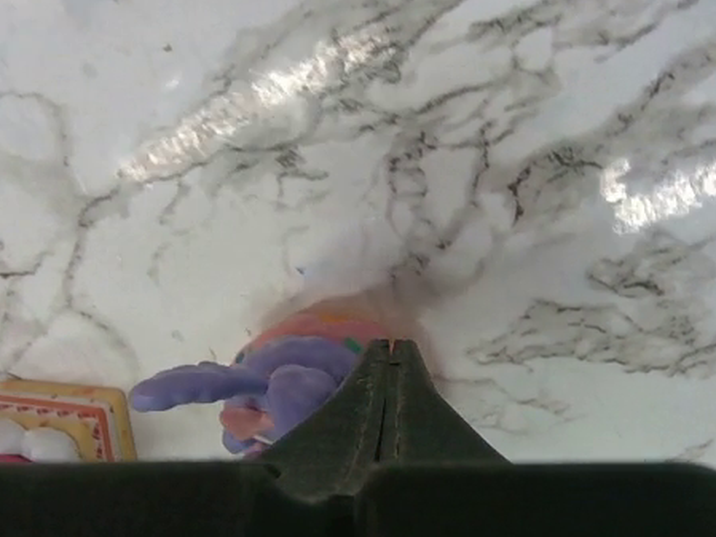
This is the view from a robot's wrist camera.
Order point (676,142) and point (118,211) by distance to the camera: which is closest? Point (676,142).
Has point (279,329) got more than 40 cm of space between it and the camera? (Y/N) N.
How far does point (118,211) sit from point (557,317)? 13.4 cm.
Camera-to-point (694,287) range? 15.9 cm.
